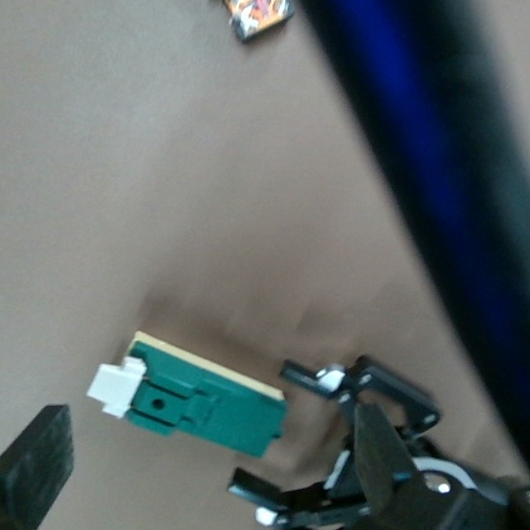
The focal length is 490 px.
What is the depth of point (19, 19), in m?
0.306
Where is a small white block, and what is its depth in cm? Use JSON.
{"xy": [114, 384], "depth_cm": 30.7}
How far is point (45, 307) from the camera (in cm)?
34.3
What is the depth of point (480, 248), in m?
0.357
